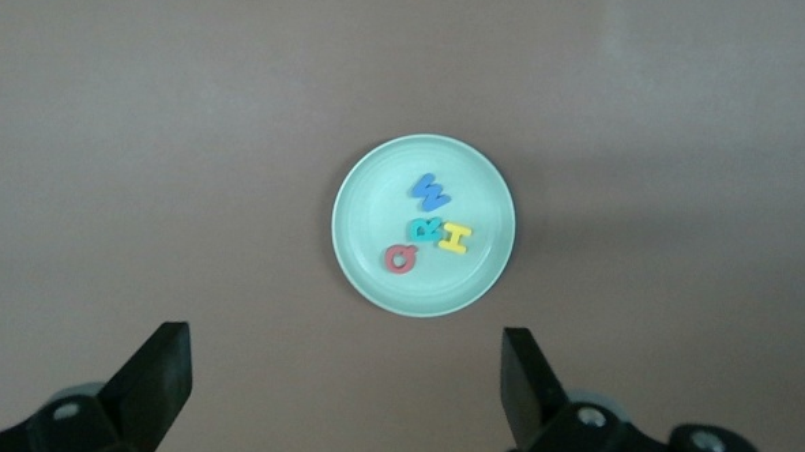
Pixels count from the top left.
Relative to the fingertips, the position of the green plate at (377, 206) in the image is higher.
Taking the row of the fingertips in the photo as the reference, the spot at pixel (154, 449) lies below it.
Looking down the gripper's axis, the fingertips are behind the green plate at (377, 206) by 42.6 centimetres.
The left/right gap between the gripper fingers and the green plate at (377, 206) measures 0.7 centimetres to the right.
